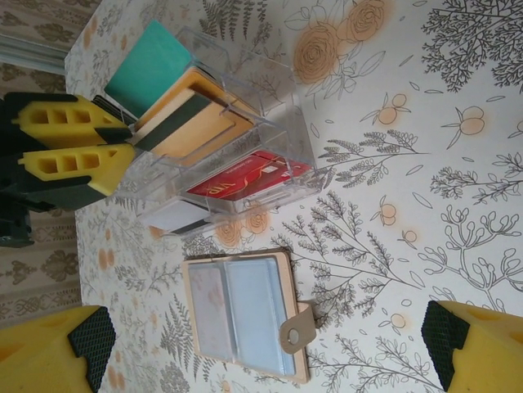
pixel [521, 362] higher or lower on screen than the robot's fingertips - lower
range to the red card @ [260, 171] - 9 in
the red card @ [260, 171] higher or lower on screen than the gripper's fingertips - higher
